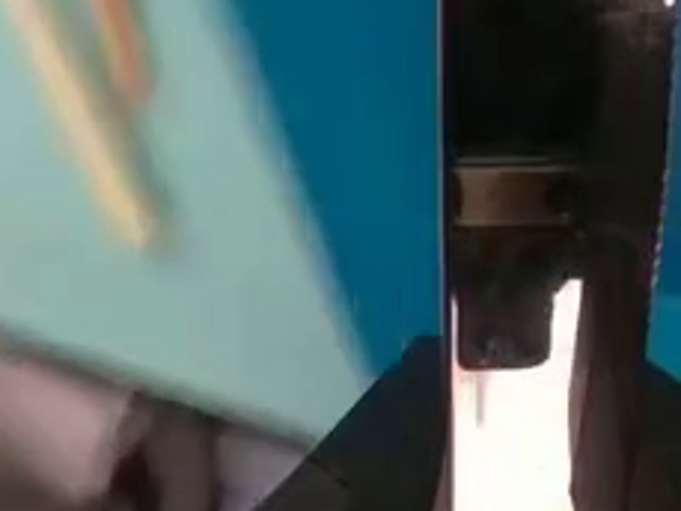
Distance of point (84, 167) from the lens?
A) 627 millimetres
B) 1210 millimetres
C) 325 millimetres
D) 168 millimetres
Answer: C)
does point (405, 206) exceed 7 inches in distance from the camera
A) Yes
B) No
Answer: A)
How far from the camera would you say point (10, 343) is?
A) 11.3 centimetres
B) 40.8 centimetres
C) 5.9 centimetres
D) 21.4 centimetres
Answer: B)
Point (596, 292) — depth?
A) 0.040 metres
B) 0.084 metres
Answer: B)
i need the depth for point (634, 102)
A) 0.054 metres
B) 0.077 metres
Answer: B)
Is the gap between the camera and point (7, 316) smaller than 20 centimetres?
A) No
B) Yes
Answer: A)
